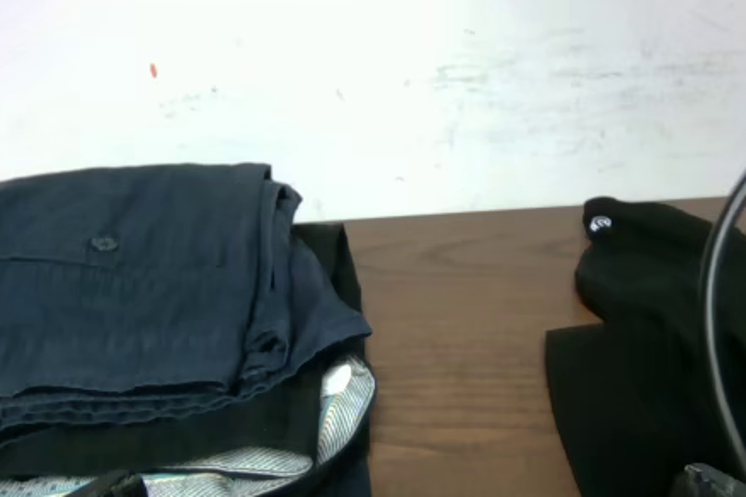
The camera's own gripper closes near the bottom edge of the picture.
Operator: Say whether the arm needs to shift left or right to align with the small dark button at (103, 242).
Robot: Left
Operator: What is the Euclidean distance from the gripper fingertips to the cloth at (79, 305) (cm)? Round it.
Robot: ~26 centimeters
Operator: 15 centimeters forward along the gripper axis — would that still leave it short of the small dark button at (103, 242)? True or false?
Robot: True
